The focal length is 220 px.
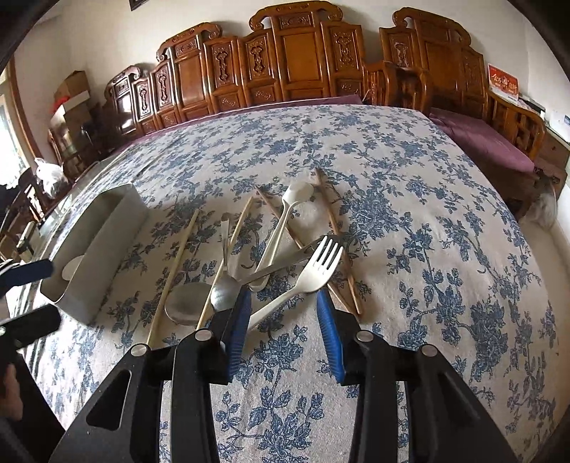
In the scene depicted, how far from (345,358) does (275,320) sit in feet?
0.319

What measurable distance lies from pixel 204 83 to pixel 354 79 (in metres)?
0.892

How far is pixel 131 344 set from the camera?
155 millimetres

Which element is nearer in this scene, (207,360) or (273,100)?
(207,360)

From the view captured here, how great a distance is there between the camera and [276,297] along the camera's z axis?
17.3 centimetres

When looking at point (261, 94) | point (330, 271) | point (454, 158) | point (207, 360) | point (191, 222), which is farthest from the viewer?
point (261, 94)

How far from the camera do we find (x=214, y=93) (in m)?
1.077

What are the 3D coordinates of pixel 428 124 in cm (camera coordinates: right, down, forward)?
(34.8, -28.0, 38.9)

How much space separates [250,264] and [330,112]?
45.7 centimetres

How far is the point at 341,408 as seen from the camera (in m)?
0.108

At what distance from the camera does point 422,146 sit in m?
0.308

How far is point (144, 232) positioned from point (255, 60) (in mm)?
1211

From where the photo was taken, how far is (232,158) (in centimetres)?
36.0

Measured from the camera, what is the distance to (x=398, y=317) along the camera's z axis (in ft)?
0.467

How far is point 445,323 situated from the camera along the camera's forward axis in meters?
0.128

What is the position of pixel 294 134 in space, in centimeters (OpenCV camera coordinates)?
(2.1, -20.5, 39.0)

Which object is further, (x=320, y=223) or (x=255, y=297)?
(x=320, y=223)

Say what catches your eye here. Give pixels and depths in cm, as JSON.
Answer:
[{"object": "metal fork", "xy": [285, 262], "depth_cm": 19.4}, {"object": "grey rectangular holder", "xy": [103, 246], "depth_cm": 20.1}, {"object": "white plastic spoon", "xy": [281, 228], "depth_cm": 21.6}]
